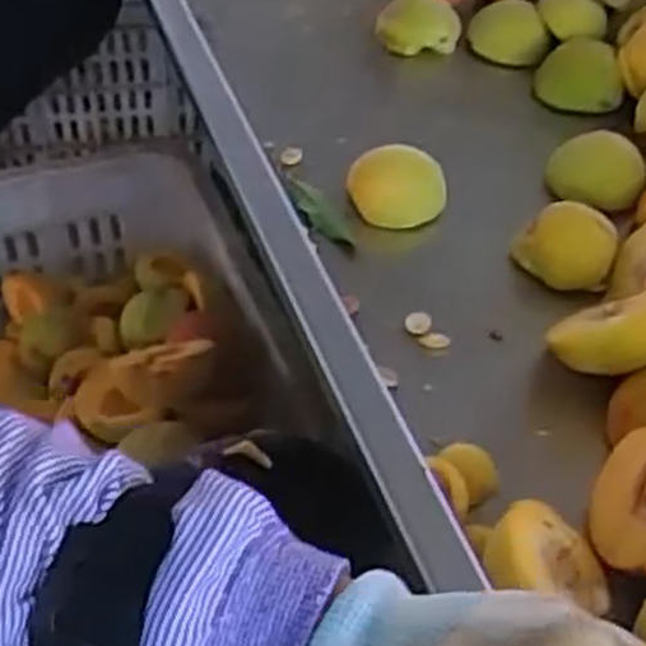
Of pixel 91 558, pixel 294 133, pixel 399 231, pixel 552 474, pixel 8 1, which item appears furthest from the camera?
pixel 8 1

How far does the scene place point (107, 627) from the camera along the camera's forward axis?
0.846 feet

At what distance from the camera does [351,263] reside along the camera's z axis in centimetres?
55.5

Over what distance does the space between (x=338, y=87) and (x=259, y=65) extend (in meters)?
0.06

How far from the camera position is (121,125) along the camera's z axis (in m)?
1.13

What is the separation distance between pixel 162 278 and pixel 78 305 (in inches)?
2.99

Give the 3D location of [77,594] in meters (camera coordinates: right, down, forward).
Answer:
(-0.064, 0.070, 0.262)

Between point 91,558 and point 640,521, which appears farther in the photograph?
point 640,521

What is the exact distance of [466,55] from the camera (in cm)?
70.2

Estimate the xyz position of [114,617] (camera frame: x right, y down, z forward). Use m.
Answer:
(-0.053, 0.075, 0.258)

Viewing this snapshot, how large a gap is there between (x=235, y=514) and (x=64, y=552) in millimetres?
47

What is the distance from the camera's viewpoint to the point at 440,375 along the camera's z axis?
493mm

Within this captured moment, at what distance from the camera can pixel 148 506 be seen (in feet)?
0.91

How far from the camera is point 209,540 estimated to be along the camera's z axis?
0.879ft

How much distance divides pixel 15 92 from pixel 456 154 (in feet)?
1.91

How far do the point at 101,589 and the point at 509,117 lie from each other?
48.4cm

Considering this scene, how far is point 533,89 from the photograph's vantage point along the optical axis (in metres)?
0.68

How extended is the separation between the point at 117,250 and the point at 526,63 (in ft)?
1.20

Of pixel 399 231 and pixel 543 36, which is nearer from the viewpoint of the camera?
pixel 399 231

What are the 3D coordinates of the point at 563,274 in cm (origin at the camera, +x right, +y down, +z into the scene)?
(12.7, -2.6, 53.7)

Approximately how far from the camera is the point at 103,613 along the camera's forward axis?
258mm

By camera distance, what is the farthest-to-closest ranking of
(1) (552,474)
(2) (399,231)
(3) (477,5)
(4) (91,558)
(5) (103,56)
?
(5) (103,56), (3) (477,5), (2) (399,231), (1) (552,474), (4) (91,558)

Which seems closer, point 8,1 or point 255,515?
point 255,515
